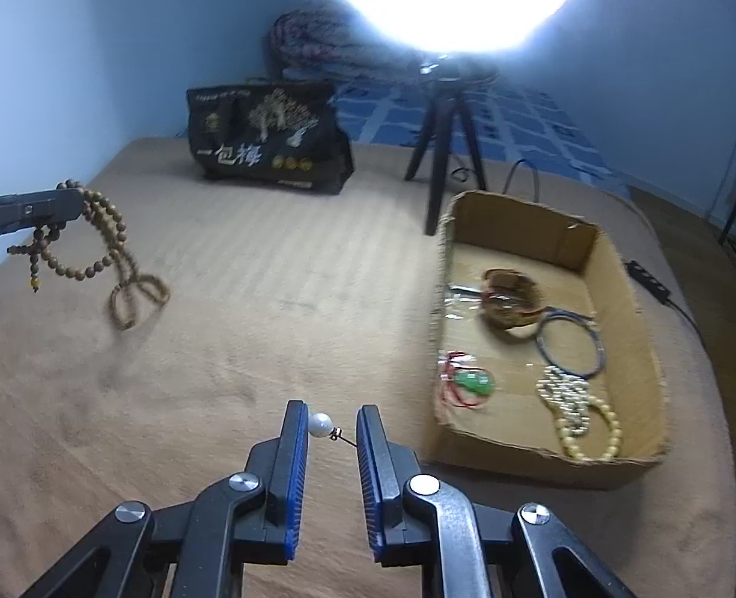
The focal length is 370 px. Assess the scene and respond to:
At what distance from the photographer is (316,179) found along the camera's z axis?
45.2 cm

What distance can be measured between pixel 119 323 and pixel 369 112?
700 mm

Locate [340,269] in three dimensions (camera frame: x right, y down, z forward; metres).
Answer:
(-0.026, -0.028, 0.356)

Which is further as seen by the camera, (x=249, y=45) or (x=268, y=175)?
(x=249, y=45)

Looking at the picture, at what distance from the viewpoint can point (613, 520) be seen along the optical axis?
7.31 inches

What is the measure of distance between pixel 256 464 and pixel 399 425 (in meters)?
0.174

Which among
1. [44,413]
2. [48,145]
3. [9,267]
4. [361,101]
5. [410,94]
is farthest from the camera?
[410,94]

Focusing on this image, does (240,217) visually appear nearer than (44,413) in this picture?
No

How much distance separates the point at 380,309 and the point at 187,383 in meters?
0.172

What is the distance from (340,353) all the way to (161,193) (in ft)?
1.288

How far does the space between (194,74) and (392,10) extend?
26.45 inches

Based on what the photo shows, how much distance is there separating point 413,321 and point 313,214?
0.196m

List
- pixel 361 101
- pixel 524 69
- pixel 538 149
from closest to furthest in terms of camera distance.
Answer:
pixel 538 149 < pixel 361 101 < pixel 524 69

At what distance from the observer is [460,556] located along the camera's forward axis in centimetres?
5.4

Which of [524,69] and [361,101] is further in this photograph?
[524,69]

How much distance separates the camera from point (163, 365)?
26.5 centimetres

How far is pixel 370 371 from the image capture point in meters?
0.273

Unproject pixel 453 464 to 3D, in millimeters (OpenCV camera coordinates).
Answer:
(54, 98, 202)

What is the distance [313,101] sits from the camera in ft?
1.289

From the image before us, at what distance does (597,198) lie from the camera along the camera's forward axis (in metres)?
0.522

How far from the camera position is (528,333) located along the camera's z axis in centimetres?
30.1

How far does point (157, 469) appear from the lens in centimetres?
20.4

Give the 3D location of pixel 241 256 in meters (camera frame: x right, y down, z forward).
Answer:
(-0.131, -0.045, 0.366)
